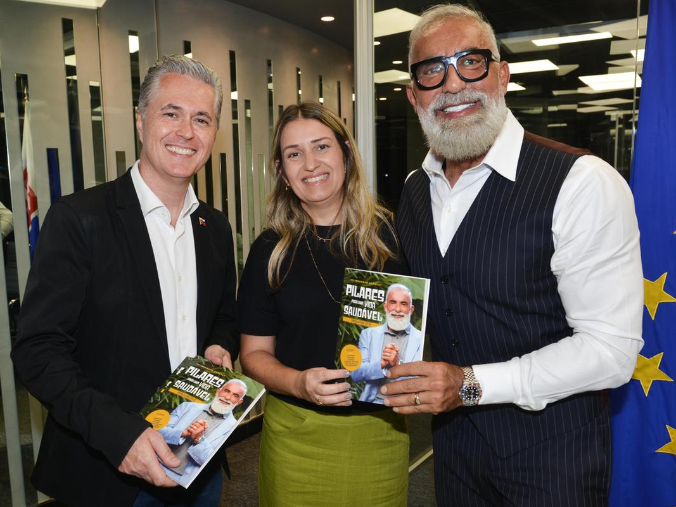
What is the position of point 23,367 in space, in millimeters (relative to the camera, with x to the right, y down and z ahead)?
(-851, 308, 1445)

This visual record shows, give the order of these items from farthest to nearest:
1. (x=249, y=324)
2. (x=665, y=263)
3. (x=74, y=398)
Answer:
(x=665, y=263)
(x=249, y=324)
(x=74, y=398)

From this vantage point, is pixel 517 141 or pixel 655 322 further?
pixel 655 322

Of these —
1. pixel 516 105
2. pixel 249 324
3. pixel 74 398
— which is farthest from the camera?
pixel 516 105

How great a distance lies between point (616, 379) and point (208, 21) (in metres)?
3.67

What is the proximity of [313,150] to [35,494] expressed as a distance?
8.44 ft

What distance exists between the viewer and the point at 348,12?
13.9ft

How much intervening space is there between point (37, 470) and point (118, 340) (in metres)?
0.51

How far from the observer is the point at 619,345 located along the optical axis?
142 centimetres

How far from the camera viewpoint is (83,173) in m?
3.07

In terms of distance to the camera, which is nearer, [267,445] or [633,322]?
[633,322]

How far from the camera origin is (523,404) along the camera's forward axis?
4.78ft

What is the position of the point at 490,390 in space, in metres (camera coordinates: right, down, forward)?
(0.41, 0.37, 1.45)

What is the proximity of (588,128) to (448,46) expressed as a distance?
187 centimetres

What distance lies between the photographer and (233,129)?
164 inches

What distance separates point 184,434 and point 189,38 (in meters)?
3.27

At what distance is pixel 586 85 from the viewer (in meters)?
3.11

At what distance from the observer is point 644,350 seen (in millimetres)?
2445

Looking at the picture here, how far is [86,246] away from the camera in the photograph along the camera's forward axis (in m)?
1.53

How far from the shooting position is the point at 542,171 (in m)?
1.50

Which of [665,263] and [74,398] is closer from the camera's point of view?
[74,398]

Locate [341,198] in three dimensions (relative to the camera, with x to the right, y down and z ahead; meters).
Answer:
(0.01, -0.21, 2.08)

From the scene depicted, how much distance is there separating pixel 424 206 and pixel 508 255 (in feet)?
1.22
